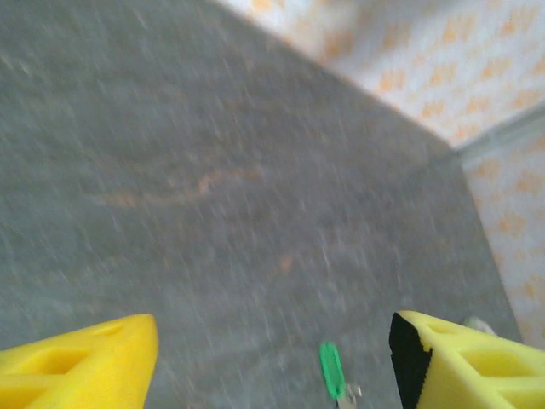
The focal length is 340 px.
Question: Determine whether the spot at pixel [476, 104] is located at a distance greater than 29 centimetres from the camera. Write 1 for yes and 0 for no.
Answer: 1

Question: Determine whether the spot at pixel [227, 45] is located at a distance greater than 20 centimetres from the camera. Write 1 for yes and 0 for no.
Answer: 1

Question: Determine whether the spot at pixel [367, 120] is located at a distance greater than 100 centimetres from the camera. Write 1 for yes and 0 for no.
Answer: 0

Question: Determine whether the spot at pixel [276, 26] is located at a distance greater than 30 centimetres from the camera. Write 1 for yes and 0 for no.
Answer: 1

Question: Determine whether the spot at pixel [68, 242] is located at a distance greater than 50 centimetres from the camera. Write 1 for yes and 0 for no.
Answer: 0

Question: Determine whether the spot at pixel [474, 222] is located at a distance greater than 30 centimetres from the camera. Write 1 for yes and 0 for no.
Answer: 1

